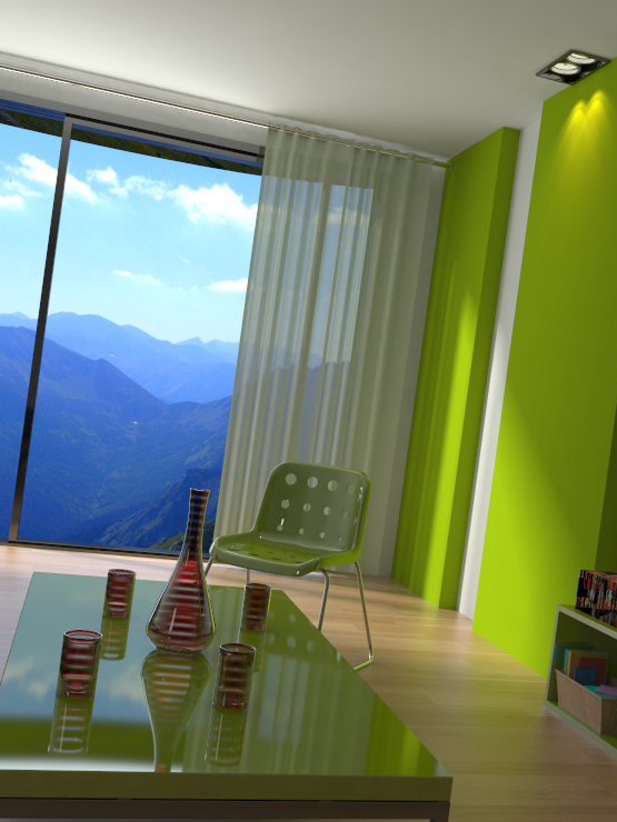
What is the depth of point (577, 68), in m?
4.300
